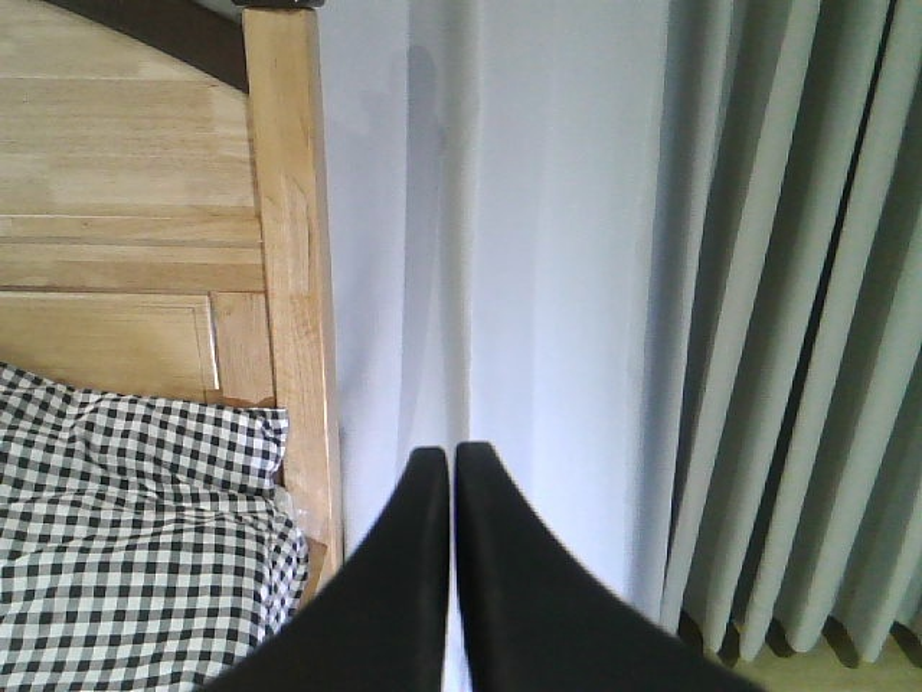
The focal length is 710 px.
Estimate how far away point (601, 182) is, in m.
0.86
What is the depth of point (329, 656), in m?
0.06
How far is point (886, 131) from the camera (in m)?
0.89
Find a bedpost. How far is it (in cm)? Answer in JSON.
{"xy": [283, 61], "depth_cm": 70.6}
